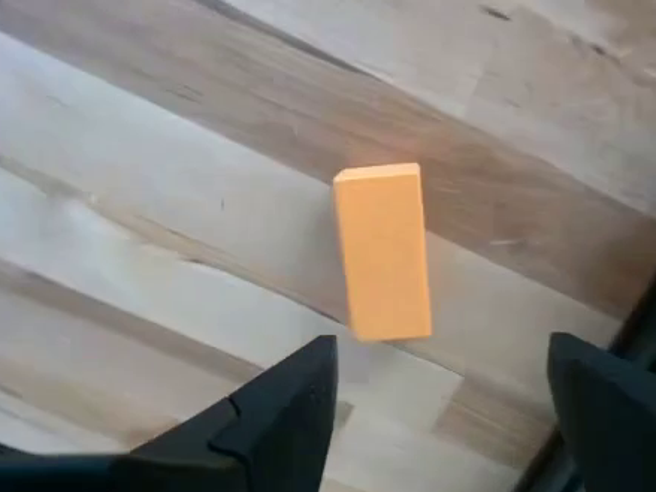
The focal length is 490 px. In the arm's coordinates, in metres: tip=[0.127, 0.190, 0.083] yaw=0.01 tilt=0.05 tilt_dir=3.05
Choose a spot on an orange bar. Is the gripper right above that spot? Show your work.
Orange bar: at (381, 250)
Going straight down, the gripper lands at: (439, 235)
Gap right in the image: about -0.021 m
Gap up in the image: about 0.003 m
Image right, in the arm's axes = (cos(yaw), sin(yaw)) = (cos(0.01), sin(0.01)) = (1.000, 0.010)
Image up, in the arm's axes = (-sin(yaw), cos(yaw)) = (-0.010, 1.000)
Move = gap right * image right + gap up * image up = -0.021 * (1.000, 0.010) + 0.003 * (-0.010, 1.000) = (-0.021, 0.003) m
Goal = tip + move = (0.127, 0.190) + (-0.021, 0.003) = (0.106, 0.193) m
Length of the move = sqrt((-0.021)^2 + 0.003^2) = 0.021 m
Lined up (within 0.02 m)? 0.021 >= 0.02, so no
